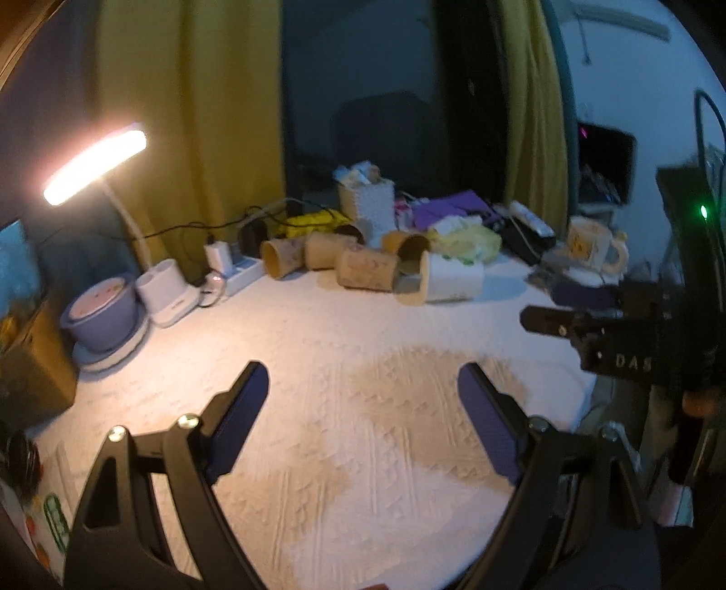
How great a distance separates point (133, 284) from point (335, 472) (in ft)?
1.41

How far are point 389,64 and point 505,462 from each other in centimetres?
101.6

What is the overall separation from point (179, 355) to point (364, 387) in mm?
266

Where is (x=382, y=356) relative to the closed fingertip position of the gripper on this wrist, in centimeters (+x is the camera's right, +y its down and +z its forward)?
(2.5, 3.8, 18.7)

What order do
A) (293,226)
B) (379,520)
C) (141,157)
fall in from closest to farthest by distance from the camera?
(379,520) < (141,157) < (293,226)

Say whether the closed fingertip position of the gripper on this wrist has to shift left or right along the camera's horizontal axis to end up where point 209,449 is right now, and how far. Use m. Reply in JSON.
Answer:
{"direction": "left", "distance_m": 0.045}

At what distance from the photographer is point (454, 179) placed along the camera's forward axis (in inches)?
44.68

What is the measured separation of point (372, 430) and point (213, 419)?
0.19m

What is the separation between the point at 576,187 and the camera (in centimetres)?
83.5

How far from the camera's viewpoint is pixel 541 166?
2.829 feet

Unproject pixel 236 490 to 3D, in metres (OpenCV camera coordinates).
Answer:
(-0.110, 0.173, 0.180)

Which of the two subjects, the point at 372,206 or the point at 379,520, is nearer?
the point at 379,520

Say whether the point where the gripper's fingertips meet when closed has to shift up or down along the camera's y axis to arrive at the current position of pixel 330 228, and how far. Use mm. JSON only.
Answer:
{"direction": "up", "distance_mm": 162}

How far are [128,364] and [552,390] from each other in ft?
1.88

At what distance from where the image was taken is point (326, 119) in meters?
0.60

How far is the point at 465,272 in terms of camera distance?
35.5 cm

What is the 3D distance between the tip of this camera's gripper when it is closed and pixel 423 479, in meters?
0.14

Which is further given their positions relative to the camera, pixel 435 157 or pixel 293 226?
pixel 435 157

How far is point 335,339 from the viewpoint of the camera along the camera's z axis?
1.144ft

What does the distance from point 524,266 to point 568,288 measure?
11.73 inches

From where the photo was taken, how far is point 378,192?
56.3 cm

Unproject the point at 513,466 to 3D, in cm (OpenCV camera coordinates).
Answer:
(4.6, 5.2, 6.2)

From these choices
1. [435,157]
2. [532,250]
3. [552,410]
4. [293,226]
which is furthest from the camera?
[435,157]

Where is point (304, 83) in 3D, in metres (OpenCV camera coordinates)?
(-0.134, -0.499, 0.511)

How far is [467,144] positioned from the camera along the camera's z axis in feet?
3.22

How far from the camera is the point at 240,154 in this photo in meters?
0.43

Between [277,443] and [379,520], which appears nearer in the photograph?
[379,520]
